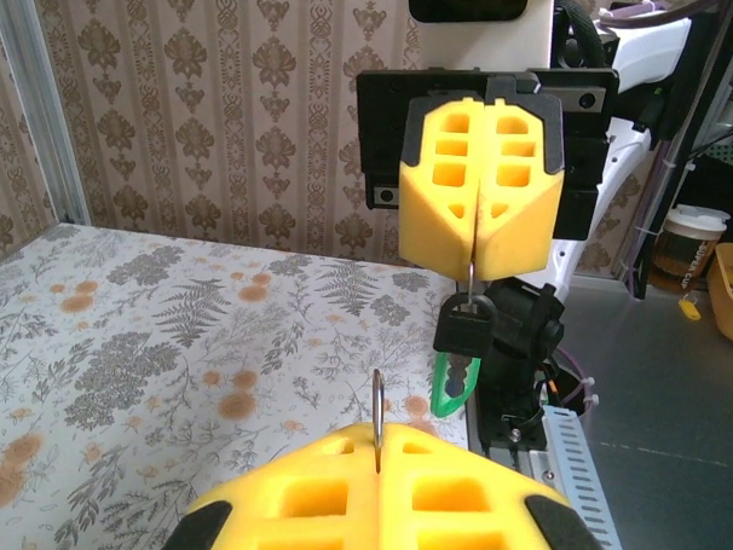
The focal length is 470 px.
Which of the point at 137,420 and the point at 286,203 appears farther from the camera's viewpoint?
the point at 286,203

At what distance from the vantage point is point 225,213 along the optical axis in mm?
865

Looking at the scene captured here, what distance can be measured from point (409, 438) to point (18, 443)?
1.745ft

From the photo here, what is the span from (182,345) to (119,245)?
29.5 centimetres

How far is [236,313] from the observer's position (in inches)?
25.94

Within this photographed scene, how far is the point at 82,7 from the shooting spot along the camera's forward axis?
709 mm

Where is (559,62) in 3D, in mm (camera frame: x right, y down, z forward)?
(114, -126, 276)

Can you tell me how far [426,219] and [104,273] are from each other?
71.1cm

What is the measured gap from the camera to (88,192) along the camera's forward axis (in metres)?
0.881

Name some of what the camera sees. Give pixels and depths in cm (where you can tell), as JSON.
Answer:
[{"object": "keyring", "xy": [376, 404]}, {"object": "keys", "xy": [466, 322], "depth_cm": 14.3}]

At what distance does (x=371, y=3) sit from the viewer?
2.155ft

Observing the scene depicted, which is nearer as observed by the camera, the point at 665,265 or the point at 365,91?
the point at 365,91

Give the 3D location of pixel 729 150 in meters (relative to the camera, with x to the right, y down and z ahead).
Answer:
(0.942, -0.323, 1.204)

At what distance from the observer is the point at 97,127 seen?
809 mm

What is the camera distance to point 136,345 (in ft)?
1.937

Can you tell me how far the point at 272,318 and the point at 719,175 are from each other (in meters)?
1.094

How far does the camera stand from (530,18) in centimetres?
17.2

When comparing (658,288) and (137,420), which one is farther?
(658,288)
